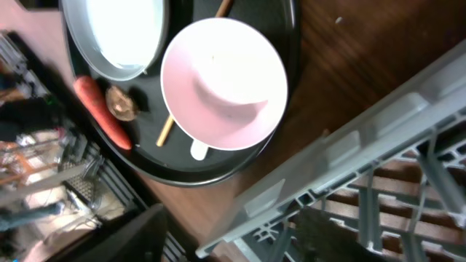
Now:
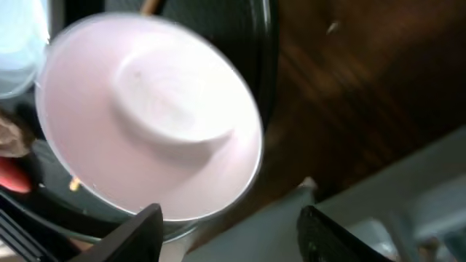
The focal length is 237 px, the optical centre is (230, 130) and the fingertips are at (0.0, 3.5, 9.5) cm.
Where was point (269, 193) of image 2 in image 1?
[297, 143]
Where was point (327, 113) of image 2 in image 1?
[336, 78]
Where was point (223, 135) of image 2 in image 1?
[263, 99]
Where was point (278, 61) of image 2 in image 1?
[301, 47]
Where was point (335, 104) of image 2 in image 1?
[342, 72]
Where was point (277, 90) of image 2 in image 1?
[301, 65]
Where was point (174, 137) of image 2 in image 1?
[229, 101]
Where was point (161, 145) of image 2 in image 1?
[222, 106]
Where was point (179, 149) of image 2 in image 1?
[233, 109]
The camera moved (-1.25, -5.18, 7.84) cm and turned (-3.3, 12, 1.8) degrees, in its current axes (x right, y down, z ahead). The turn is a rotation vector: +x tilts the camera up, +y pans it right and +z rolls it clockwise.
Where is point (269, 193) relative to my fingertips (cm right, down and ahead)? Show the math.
In image 1: (297, 143)
Lens distortion: small
Without the rotation = (297, 143) rotated by (3.3, -12, -1.8) degrees = (246, 128)
Shift in y = 128 - 193 = -65 px
Pixels from centre = 128 - 130 = -2 px
Depth = (focal length · move down - pixels from centre · move ahead) / shift = (237 · (-5.18) - (-2) · 7.84) / (-65) = (-1227.66 - (-15.68)) / (-65) = -1211.98 / (-65) = 18.6 cm
Right of the camera = (x - centre x) · depth / focal length = (269 - 230) · 18.6 / 237 = 3.1 cm
Down from the camera = (y - centre y) · depth / focal length = (193 - 130) · 18.6 / 237 = 4.9 cm
From the fingertips = (right, down, depth) - fingertips = (3.1, 4.9, 18.6) - (0.0, 3.5, 9.5) = (3.1, 1.4, 9.1) cm
Is that point where the fingertips would close? no
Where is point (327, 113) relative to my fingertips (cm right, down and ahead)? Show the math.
In image 1: (336, 78)
Lens distortion: small
Without the rotation = (336, 78) rotated by (3.3, -12, -1.8) degrees = (280, 65)
Shift in y = 65 - 113 = -48 px
Pixels from centre = 65 - 130 = -65 px
Depth = (focal length · move down - pixels from centre · move ahead) / shift = (237 · (-5.18) - (-65) · 7.84) / (-48) = (-1227.66 - (-509.6)) / (-48) = -718.06 / (-48) = 15.0 cm
Right of the camera = (x - centre x) · depth / focal length = (327 - 230) · 15.0 / 237 = 6.1 cm
Down from the camera = (y - centre y) · depth / focal length = (113 - 130) · 15.0 / 237 = -1.1 cm
From the fingertips = (right, down, depth) - fingertips = (6.1, -1.1, 15.0) - (0.0, 3.5, 9.5) = (6.1, -4.6, 5.5) cm
Is that point where the fingertips would close? no
